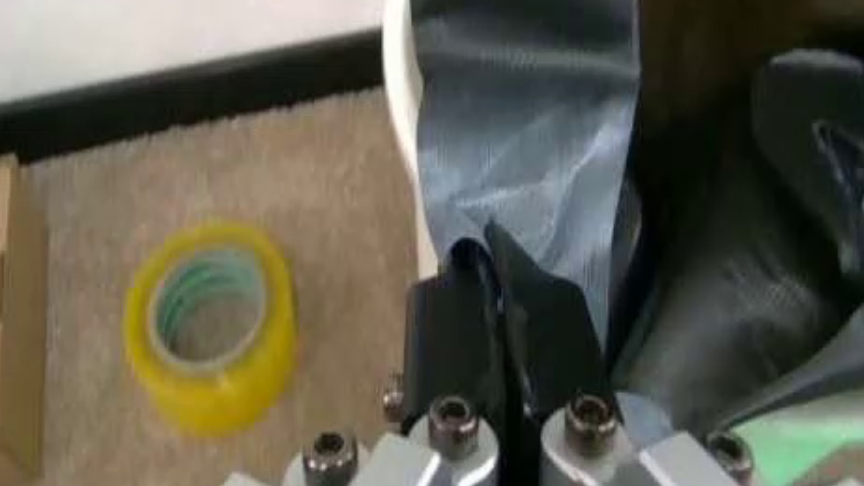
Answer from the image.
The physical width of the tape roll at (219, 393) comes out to 121 millimetres.
